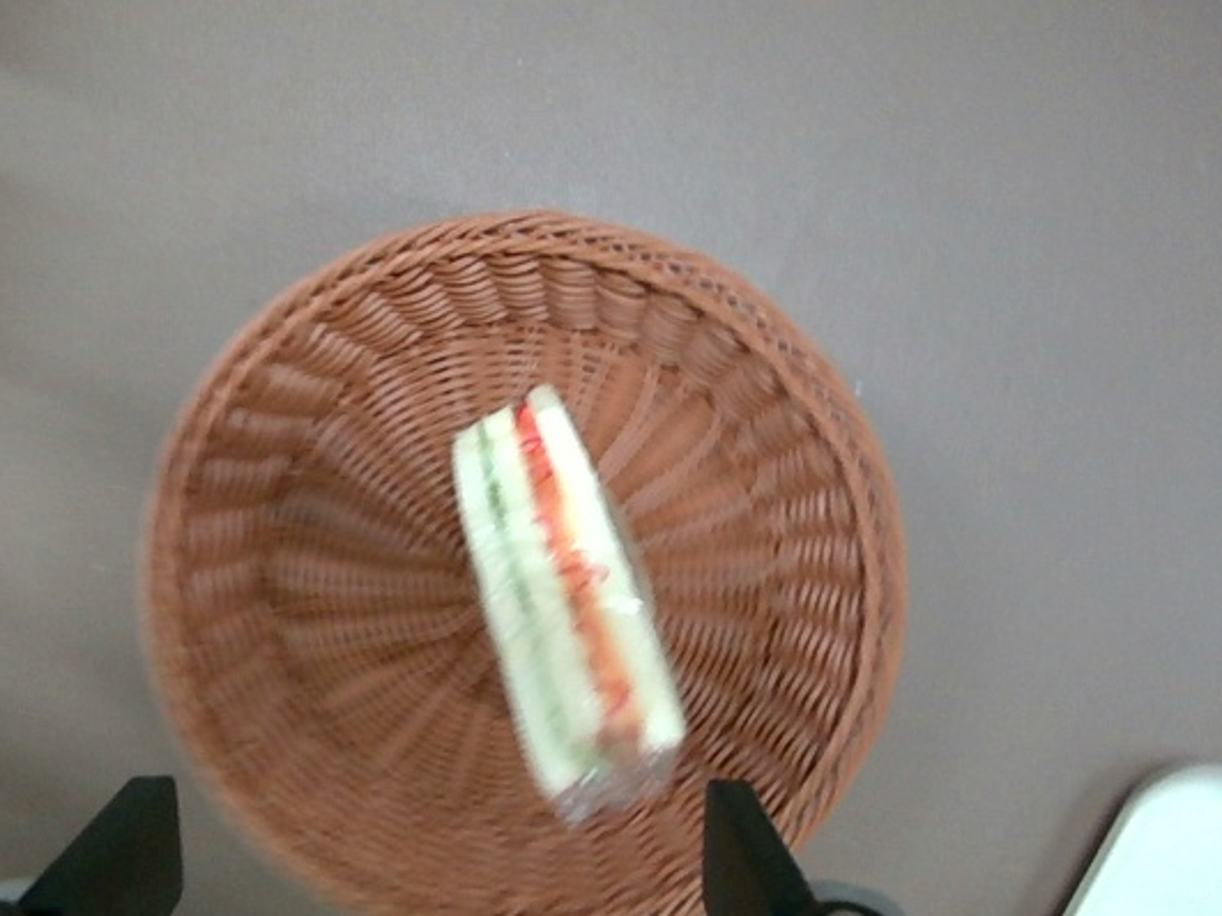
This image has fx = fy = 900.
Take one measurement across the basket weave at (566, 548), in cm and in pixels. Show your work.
Real size ≈ 28.8 cm
Edges: (218, 792), (827, 366)
Apparent size = √((827 − 218)² + (792 − 366)²) = 743 px
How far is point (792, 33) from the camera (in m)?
0.354
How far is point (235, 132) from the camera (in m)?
0.369
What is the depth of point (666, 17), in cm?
35.6
